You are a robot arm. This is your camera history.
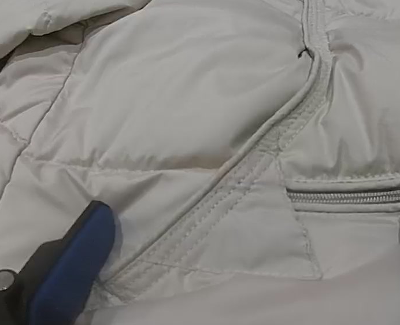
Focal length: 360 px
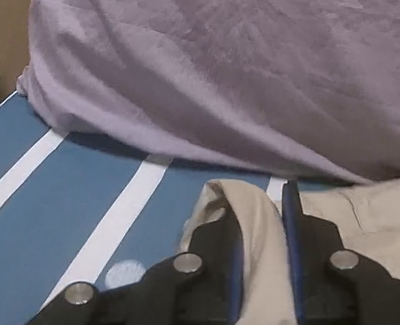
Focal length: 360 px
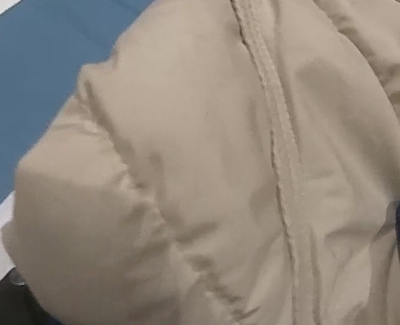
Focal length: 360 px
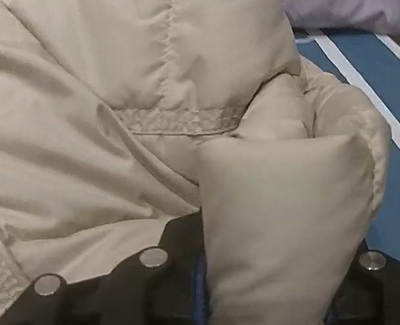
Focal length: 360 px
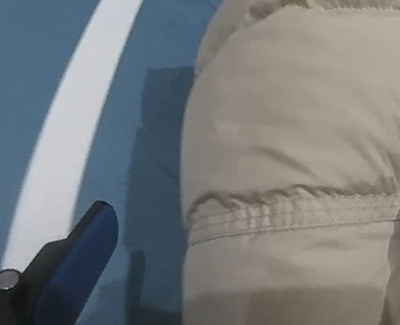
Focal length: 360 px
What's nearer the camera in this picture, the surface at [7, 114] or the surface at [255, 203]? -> surface at [255, 203]
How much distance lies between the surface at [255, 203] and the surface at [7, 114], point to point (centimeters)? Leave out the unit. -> 14
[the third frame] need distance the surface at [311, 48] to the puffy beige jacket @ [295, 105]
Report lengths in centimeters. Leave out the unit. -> 2
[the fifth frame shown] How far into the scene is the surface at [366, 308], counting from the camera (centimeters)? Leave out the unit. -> 9
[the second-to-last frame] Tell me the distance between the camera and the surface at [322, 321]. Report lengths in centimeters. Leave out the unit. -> 7
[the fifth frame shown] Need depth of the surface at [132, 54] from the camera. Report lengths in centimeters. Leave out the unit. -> 21
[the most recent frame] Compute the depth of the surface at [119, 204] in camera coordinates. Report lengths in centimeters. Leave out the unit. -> 17
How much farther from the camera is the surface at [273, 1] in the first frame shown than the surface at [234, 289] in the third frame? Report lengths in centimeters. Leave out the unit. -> 9
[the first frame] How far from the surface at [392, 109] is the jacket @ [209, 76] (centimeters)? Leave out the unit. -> 7
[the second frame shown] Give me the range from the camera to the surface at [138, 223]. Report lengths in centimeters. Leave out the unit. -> 33
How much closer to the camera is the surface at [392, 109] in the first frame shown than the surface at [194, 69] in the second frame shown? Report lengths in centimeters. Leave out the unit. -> 21
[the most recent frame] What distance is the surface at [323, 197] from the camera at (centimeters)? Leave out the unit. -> 10
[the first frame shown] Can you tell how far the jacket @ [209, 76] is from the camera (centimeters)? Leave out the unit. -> 13
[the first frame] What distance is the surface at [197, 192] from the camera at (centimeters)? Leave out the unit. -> 11
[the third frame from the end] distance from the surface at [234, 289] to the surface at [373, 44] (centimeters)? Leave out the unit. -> 10
